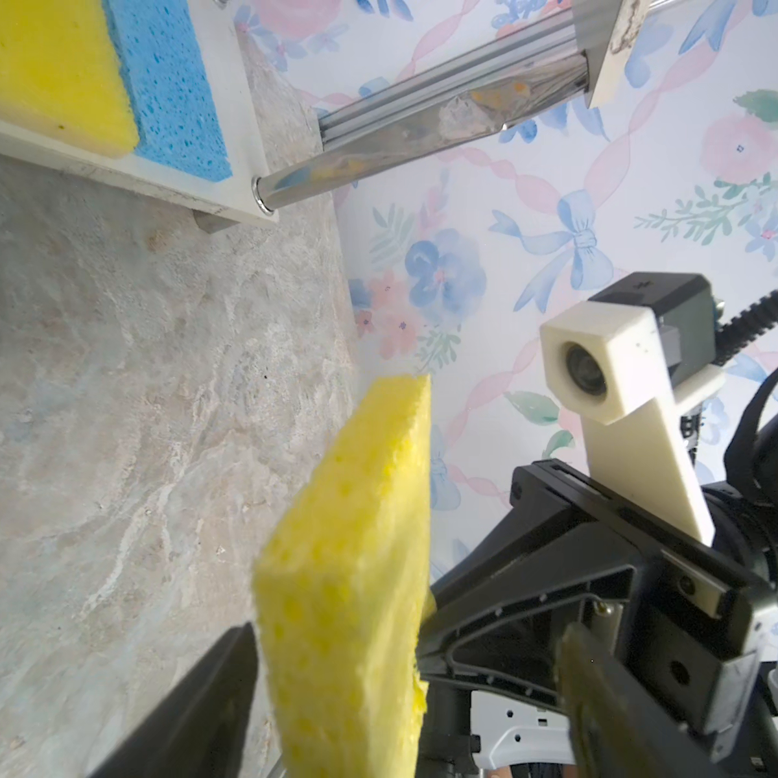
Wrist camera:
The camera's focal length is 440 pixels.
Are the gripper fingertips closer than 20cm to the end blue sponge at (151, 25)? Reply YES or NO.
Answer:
NO
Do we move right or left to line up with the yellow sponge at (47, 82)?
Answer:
left
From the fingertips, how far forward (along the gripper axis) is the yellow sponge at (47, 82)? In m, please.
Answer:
0.171m
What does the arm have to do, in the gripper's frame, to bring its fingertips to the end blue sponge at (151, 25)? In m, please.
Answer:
left by 0.151m, up by 0.159m and forward by 0.273m
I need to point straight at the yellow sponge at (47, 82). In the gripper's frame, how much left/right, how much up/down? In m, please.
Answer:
left by 0.156m and up by 0.119m
